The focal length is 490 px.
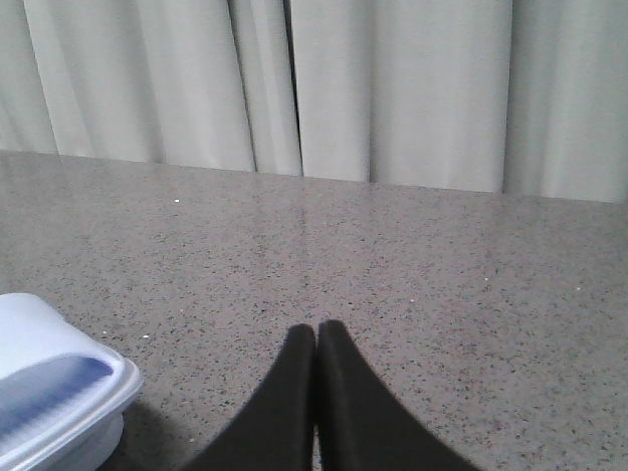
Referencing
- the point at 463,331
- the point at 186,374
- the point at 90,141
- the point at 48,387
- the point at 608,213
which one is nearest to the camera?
the point at 48,387

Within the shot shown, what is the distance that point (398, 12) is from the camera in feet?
1.88

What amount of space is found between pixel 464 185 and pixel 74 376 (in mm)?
498

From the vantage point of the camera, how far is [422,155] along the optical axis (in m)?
0.63

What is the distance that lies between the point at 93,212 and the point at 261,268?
268 mm

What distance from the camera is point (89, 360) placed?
0.25m

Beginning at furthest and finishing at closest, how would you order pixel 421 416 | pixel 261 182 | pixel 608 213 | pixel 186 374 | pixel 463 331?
pixel 261 182 > pixel 608 213 > pixel 463 331 > pixel 186 374 > pixel 421 416

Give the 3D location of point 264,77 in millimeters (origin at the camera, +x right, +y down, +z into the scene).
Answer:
(-65, -208, 647)

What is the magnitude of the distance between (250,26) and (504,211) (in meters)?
0.39

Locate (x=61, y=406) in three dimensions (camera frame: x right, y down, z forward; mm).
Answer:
(-111, 75, 221)

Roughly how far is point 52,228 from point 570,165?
0.60 m

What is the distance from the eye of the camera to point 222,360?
0.36 m

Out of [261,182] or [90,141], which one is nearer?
[261,182]

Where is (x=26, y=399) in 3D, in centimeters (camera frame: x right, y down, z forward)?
(-12.7, 7.2, 22.2)

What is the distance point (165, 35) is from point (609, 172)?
1.948 feet

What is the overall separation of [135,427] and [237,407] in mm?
63

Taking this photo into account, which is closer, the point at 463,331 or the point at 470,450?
the point at 470,450

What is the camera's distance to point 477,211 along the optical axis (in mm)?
561

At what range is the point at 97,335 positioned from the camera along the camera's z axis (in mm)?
392

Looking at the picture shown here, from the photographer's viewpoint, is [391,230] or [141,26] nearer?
[391,230]

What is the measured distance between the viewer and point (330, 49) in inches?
23.46

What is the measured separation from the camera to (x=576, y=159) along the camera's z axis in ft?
1.82

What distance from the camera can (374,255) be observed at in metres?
0.48
